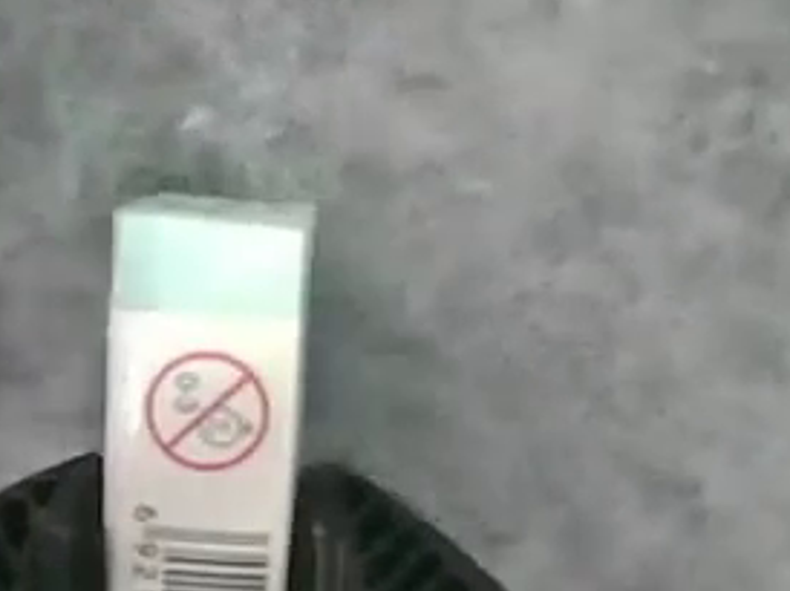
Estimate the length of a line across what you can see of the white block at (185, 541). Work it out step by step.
Physical size ≈ 1.6 cm
Endpoints: (108, 537), (287, 548)
Size in the image = √((287 - 108)² + (548 - 537)²) = 179 px
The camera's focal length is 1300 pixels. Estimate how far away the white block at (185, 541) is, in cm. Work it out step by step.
Depth = focal length × physical size / size in the image = 1300 × 1.6 / 179 = 11.6 cm
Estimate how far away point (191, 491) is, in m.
0.114
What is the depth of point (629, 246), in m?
0.122
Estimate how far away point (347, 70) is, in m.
0.120
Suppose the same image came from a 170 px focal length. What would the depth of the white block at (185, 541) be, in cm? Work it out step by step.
Depth = focal length × physical size / size in the image = 170 × 1.6 / 179 = 1.5 cm
